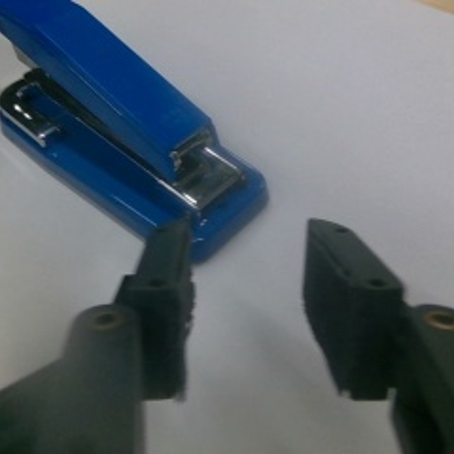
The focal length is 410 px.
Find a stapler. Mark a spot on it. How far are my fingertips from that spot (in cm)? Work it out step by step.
Where the fingertips would meet: pixel (243, 250), depth ≈ 11.2 cm
Stapler: pixel (146, 125), depth ≈ 14.0 cm
Forward = object depth - fingertip depth = 14.0 - 11.2 = 2.8 cm
Right of the fingertips ≈ -3.1 cm
Down from the fingertips ≈ -4.1 cm
Total distance = sqrt(forward^2 + right^2 + down^2) = sqrt(2.8^2 + (-3.1)^2 + (-4.1)^2) = 5.9 cm
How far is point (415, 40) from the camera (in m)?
0.243
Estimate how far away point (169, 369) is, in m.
0.075
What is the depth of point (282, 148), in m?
0.188
